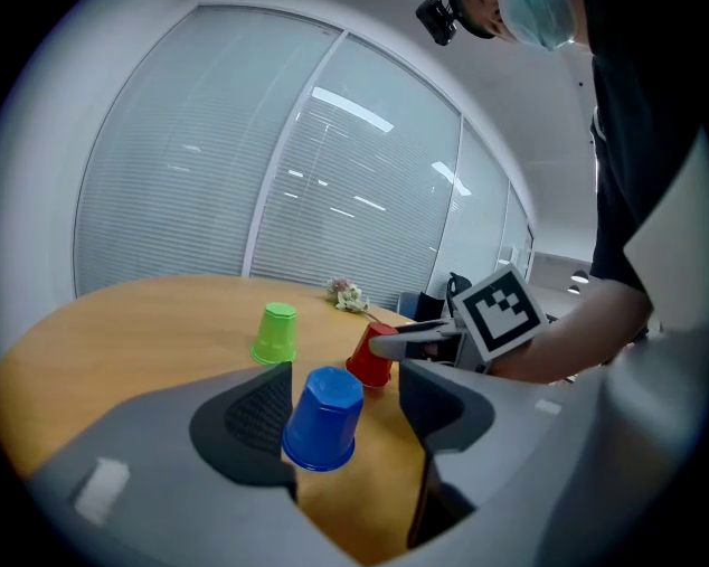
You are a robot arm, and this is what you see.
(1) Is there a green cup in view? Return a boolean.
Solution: true
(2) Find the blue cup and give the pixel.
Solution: (323, 416)
